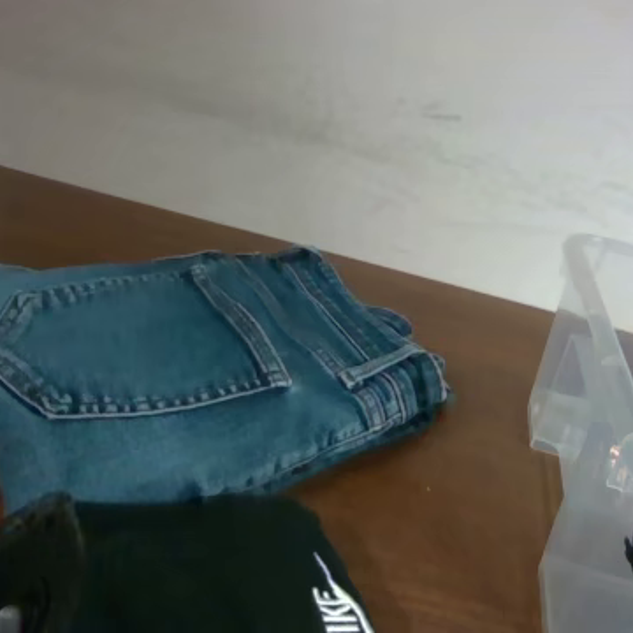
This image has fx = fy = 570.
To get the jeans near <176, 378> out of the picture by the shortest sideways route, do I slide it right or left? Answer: left
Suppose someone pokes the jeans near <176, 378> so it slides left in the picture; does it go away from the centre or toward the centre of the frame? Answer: away from the centre
